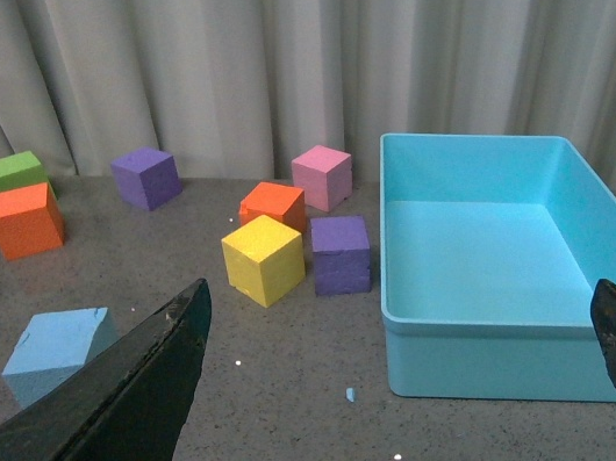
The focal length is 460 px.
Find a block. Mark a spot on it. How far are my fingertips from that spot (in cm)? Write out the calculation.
Where the fingertips would meet: pixel (390, 291), depth ≈ 10.0 cm
Block: pixel (264, 252), depth ≈ 45.3 cm
Ahead = object depth − fingertip depth = 45.3 − 10.0 = 35.3 cm
Right of the fingertips ≈ -9.5 cm
Down from the fingertips ≈ 4.1 cm
Total distance = √(ahead² + right² + down²) = √(35.3² + (-9.5)² + 4.1²) = 36.8 cm
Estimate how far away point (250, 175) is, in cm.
71.1
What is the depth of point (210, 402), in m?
0.38
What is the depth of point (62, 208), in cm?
64.5
